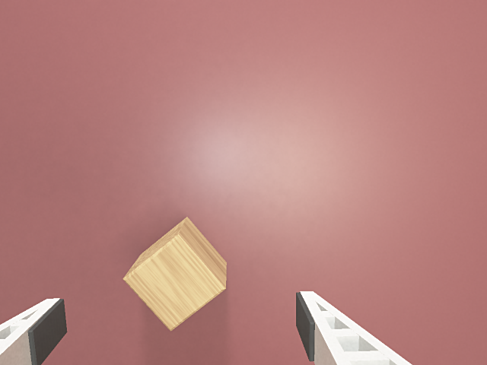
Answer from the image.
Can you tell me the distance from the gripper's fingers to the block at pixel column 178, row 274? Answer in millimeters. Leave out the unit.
57

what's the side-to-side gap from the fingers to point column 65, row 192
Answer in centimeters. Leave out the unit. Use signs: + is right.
-8.3

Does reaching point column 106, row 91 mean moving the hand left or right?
left

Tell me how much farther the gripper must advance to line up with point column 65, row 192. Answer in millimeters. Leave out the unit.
95

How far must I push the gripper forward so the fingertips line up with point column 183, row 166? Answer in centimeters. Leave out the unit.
9.4

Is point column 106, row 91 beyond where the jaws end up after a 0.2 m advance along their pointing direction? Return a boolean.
false

